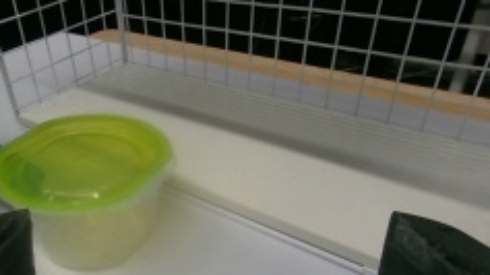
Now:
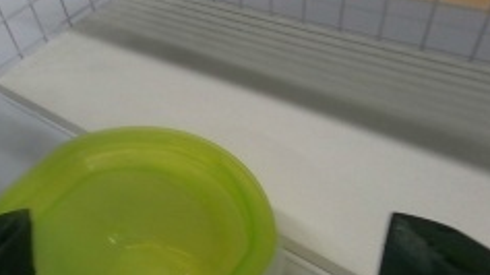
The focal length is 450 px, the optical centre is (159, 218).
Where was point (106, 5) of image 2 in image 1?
[105, 74]
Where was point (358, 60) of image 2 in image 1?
[284, 114]
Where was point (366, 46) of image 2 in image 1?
[289, 106]
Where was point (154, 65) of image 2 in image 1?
[142, 110]
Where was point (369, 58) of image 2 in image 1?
[291, 113]
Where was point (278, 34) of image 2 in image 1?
[230, 97]
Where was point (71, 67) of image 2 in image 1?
[79, 109]
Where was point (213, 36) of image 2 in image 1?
[185, 96]
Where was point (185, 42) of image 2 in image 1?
[164, 98]
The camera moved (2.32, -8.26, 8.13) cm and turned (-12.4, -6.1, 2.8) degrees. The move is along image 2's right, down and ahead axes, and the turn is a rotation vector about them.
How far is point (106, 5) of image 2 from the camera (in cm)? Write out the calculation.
Match in image 1: (105, 74)
Lens distortion: small
With the camera's turn undone = (105, 74) rotated by (12.4, 6.1, -2.8) degrees = (140, -40)
Shift in y = -40 - 5 = -45 px
Pixels from centre = -40 - 218 = -258 px
Depth = (focal length × move down - pixels from centre × move ahead) / shift = (450 × (-8.26) - (-258) × 8.13) / (-45) = (-3717 - (-2097.54)) / (-45) = -1619.46 / (-45) = 36.0 cm
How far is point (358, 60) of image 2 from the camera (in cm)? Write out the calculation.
Match in image 1: (284, 114)
Lens distortion: small
With the camera's turn undone = (284, 114) rotated by (12.4, 6.1, -2.8) degrees = (342, -10)
Shift in y = -10 - 60 = -70 px
Pixels from centre = -10 - 218 = -228 px
Depth = (focal length × move down - pixels from centre × move ahead) / shift = (450 × (-8.26) - (-228) × 8.13) / (-70) = (-3717 - (-1853.64)) / (-70) = -1863.36 / (-70) = 26.6 cm
